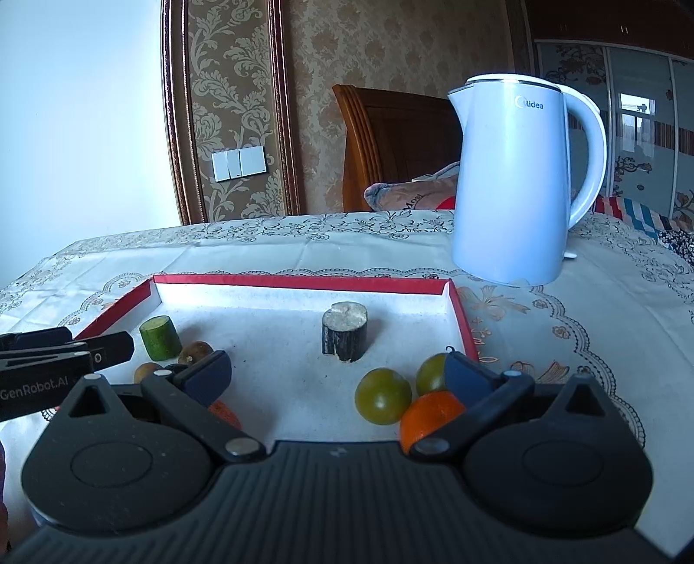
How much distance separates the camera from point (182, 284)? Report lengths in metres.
Looks like 0.318 m.

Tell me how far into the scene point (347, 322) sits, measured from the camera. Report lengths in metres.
0.232 m.

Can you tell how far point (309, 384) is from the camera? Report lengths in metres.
About 0.217 m.

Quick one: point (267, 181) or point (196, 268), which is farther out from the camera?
The more distant is point (267, 181).

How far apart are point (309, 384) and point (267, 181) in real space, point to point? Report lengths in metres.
approx 0.924 m

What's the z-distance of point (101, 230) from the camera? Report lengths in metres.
0.806 m from the camera.

